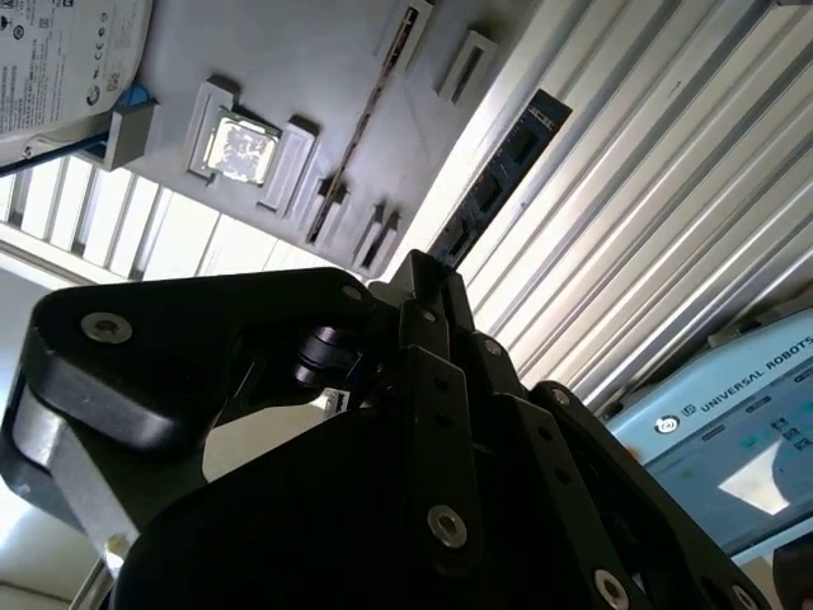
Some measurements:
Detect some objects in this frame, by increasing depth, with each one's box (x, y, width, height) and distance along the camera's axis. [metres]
gray fixture plate: [128, 0, 408, 277]; 0.266 m
silver CPU chip: [203, 109, 75, 77]; 0.281 m

